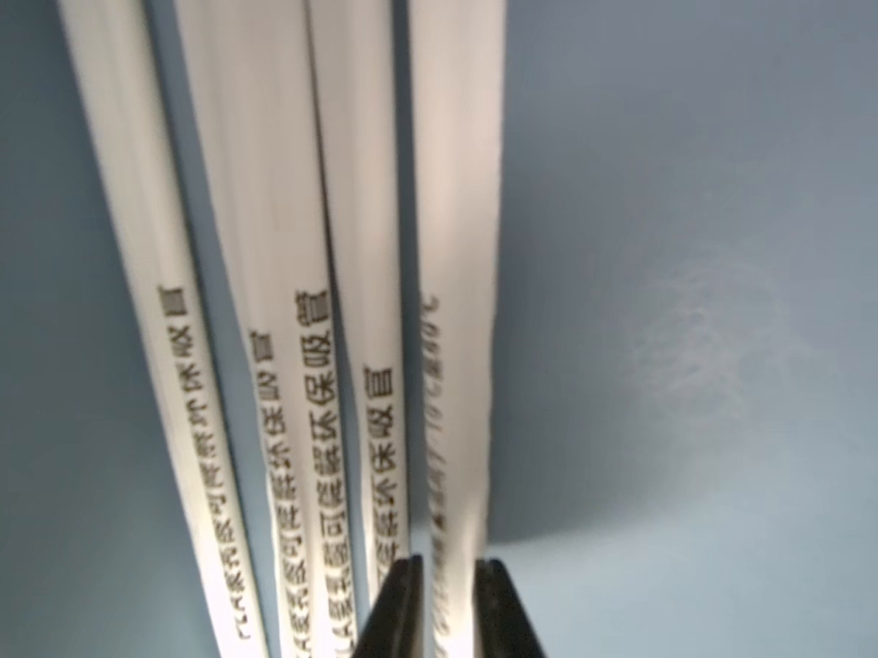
Distance between end-effector fingertips and the box at pixel (848, 199) (centimeters)?

8.7 centimeters.

